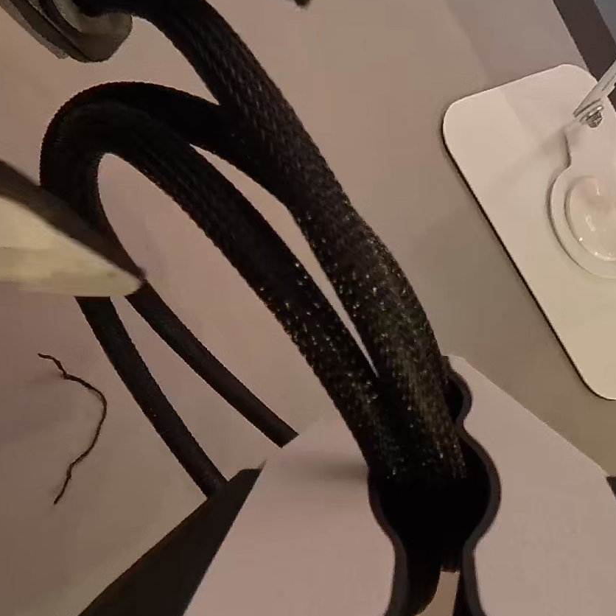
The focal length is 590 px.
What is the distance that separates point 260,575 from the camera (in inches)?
2.95

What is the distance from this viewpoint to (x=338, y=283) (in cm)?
8.5

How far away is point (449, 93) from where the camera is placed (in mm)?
415

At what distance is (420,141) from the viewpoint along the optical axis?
0.393 metres

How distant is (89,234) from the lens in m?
0.100

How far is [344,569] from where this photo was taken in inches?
2.90

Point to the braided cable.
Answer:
(374,295)

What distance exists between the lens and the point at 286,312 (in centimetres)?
8.8

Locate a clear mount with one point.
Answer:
[581, 233]

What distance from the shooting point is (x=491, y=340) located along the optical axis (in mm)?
356

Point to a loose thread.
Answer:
(105,407)
